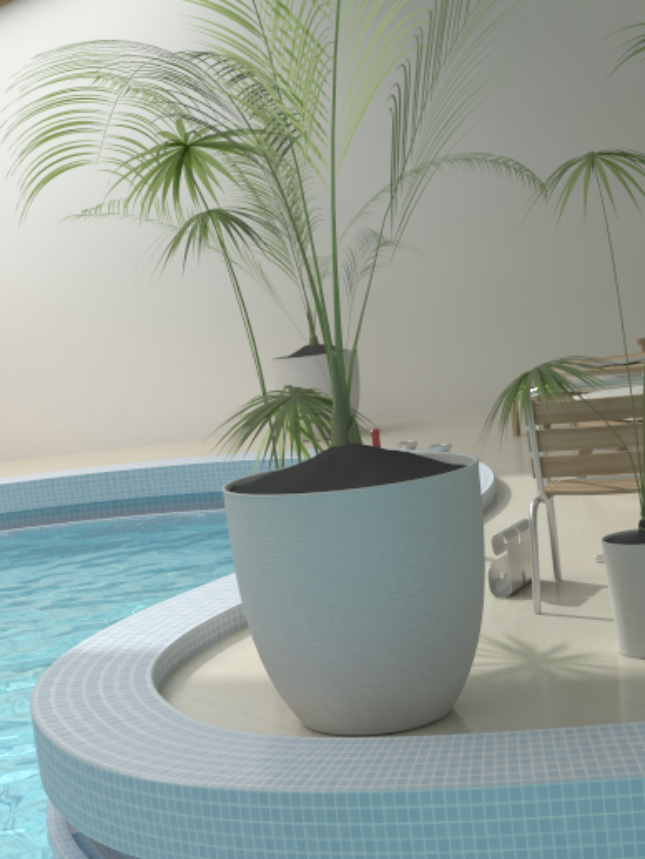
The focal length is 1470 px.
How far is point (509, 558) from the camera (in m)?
5.115
